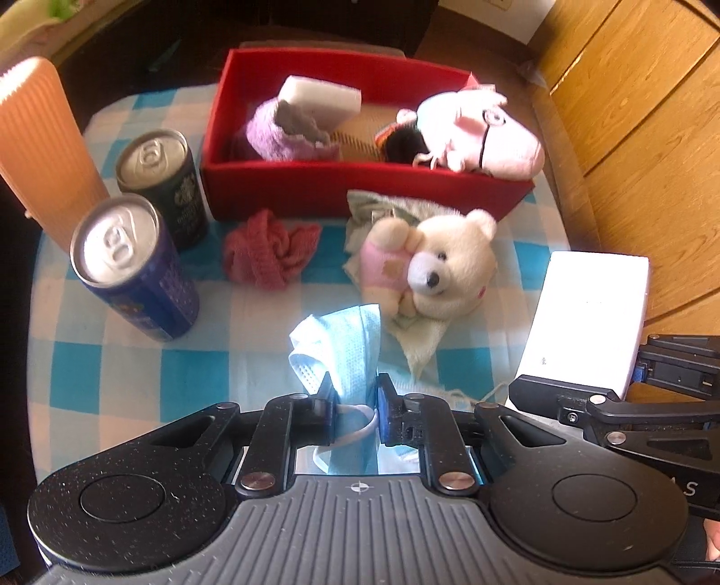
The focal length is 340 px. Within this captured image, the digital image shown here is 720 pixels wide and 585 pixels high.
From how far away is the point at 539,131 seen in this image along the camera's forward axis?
2.890ft

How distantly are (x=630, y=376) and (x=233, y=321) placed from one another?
0.255 meters

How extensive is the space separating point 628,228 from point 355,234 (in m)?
0.597

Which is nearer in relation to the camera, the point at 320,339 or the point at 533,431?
the point at 533,431

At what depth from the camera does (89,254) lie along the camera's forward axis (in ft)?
0.417

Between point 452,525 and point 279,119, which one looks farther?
point 279,119

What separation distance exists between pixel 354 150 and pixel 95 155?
290 millimetres

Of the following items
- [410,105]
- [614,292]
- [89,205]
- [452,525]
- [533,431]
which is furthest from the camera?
[410,105]

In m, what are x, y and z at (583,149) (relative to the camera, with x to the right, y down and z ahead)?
(0.577, -0.400, 0.658)

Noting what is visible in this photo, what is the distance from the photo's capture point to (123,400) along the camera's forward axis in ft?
0.661

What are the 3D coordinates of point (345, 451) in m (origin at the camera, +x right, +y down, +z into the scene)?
(-0.005, 0.055, 0.119)

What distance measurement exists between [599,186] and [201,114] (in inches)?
31.20

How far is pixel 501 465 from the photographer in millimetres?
65

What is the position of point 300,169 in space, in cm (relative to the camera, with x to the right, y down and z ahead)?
(-4.1, -9.4, 22.0)

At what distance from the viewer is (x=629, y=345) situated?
0.378 feet

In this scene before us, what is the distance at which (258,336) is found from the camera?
0.245 meters

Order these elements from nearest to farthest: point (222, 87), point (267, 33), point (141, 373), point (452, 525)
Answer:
point (452, 525) < point (141, 373) < point (222, 87) < point (267, 33)

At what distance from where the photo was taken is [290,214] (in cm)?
27.2

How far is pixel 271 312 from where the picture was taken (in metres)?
0.253

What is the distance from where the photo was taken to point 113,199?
138mm

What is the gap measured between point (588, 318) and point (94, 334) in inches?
13.14

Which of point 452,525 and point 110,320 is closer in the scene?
point 452,525

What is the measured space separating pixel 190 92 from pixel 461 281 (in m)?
0.372
